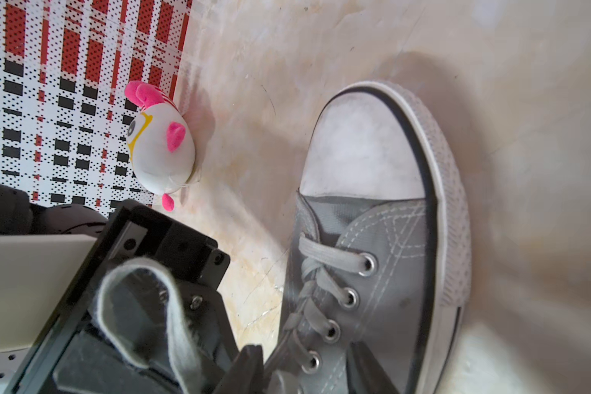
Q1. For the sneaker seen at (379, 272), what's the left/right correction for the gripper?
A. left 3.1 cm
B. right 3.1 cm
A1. B. right 3.1 cm

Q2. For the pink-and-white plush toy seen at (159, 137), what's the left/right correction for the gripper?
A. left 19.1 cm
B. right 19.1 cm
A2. A. left 19.1 cm

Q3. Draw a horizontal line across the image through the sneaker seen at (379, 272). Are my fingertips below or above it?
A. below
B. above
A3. A. below

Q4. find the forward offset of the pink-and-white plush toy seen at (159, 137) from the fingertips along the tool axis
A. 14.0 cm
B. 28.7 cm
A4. B. 28.7 cm

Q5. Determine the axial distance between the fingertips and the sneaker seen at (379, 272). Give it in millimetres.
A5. 22 mm

